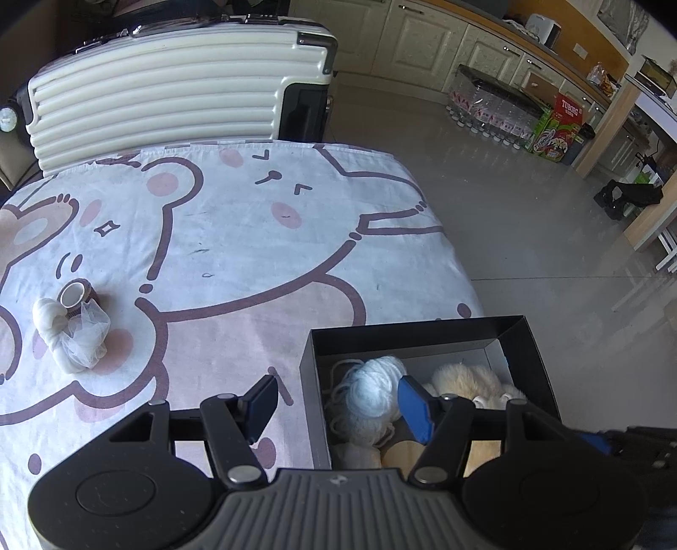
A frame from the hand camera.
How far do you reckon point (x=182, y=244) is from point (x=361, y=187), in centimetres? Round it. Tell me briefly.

Roughly 22 cm in a straight line.

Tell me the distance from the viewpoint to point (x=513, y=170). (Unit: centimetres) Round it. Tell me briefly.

Its depth is about 85 cm.

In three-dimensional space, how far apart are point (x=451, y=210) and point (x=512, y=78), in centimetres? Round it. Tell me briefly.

It comes to 99 cm.

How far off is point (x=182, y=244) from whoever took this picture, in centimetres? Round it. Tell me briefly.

I'd say 27 cm.

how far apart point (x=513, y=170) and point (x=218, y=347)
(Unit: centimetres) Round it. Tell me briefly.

Looks like 109 cm.

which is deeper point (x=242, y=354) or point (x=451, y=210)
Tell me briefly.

That would be point (x=451, y=210).

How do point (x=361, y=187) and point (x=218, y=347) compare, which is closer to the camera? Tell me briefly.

Point (x=218, y=347) is in front.

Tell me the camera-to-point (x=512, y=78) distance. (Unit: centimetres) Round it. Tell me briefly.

88 cm or so.

